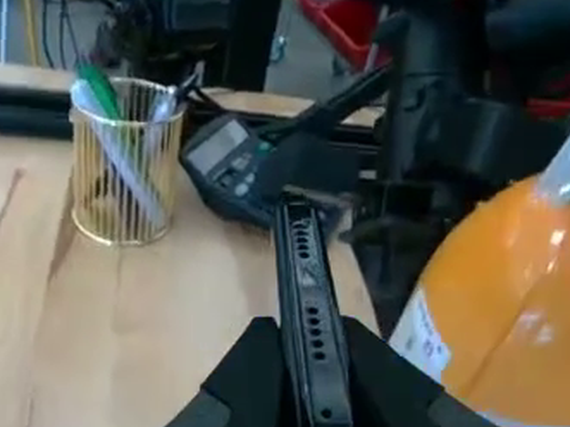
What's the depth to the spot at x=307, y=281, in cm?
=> The camera is 9.8 cm from the spot at x=307, y=281.
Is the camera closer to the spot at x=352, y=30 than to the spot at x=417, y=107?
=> no
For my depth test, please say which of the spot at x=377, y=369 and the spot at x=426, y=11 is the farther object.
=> The spot at x=426, y=11 sits farther back.
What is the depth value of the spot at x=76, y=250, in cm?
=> It's 41.9 cm away.
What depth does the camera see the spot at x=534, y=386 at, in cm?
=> It's roughly 19.3 cm from the lens.
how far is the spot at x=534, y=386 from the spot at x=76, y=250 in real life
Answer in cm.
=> Estimated: 33.6 cm.
